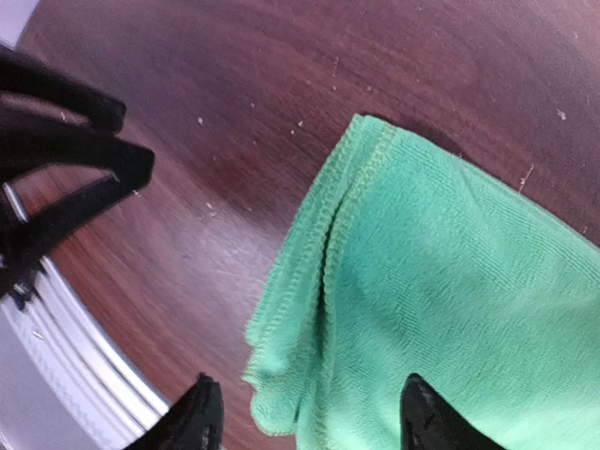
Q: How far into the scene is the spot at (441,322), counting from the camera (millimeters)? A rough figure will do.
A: 126 millimeters
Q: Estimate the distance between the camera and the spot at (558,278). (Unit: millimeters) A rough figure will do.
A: 113 millimeters
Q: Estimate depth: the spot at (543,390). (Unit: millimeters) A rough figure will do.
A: 108 millimeters
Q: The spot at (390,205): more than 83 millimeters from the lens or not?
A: Yes
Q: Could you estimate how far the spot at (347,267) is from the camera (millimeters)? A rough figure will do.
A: 136 millimeters
